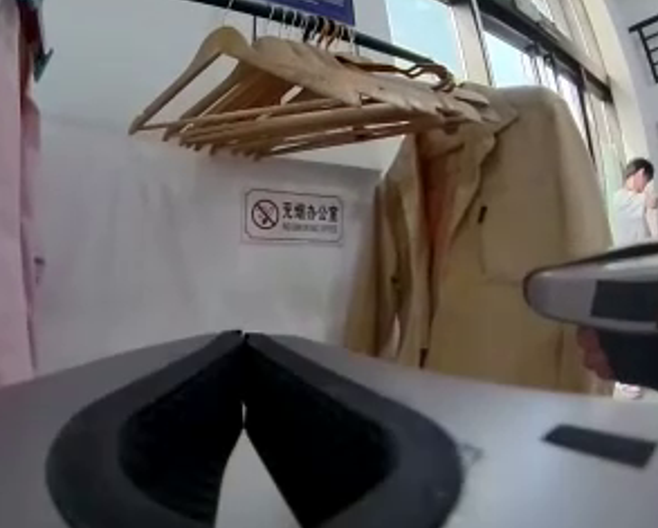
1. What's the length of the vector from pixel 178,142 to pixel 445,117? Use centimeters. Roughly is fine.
~49 cm.
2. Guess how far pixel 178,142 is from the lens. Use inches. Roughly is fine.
~23 in.
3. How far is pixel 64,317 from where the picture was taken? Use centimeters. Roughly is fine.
~51 cm.
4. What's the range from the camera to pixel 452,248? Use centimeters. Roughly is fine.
~61 cm.
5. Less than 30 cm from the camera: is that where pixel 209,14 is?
No.
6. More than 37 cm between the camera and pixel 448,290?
Yes.
